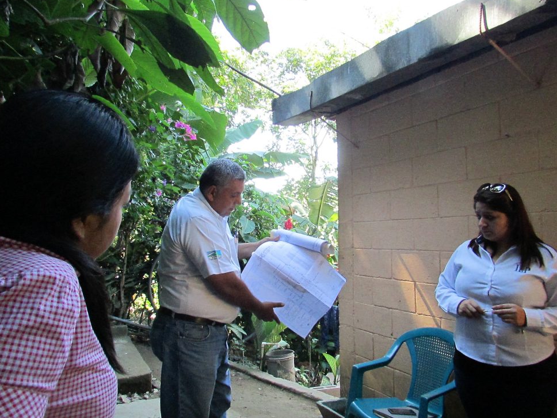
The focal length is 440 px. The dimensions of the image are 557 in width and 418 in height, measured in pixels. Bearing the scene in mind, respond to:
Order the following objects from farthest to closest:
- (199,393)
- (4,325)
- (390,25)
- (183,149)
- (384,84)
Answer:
(390,25) → (183,149) → (384,84) → (199,393) → (4,325)

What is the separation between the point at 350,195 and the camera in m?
3.59

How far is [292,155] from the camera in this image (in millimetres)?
7746

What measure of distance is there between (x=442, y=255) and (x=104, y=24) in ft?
7.53

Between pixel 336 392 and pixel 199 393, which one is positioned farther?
pixel 336 392

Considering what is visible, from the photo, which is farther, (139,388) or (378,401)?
(139,388)

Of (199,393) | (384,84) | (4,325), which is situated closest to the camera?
(4,325)

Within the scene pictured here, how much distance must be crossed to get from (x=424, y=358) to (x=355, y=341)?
768mm

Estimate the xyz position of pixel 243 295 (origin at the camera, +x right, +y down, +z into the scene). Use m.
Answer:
(-0.18, 0.43, 2.20)

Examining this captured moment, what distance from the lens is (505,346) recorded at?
1.99m

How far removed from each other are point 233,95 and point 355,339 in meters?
9.33

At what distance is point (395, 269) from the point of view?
10.4 ft

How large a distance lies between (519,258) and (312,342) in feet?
15.9

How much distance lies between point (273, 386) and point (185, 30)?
423cm

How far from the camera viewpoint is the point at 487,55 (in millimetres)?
2610

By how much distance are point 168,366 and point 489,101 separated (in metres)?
2.31

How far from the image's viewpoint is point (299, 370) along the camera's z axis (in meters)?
6.08

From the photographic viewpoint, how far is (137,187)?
391 centimetres

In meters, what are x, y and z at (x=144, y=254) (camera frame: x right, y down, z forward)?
(-1.77, 0.60, 5.83)

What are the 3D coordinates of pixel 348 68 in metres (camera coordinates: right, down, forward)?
(0.51, -1.01, 3.18)

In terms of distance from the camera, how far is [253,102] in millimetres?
13378

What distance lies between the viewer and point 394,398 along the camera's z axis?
296cm

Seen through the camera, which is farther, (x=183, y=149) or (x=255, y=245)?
(x=183, y=149)
